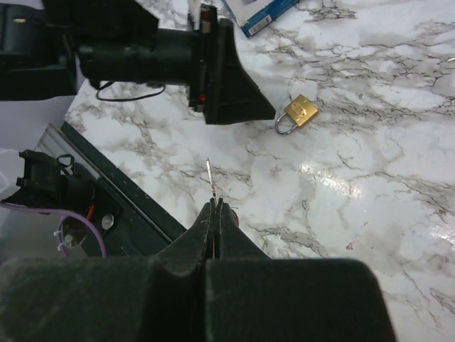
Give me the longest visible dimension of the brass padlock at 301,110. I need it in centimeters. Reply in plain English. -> Roughly 5.8 cm at its longest.
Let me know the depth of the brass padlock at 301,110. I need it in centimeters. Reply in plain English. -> The depth is 36.8 cm.
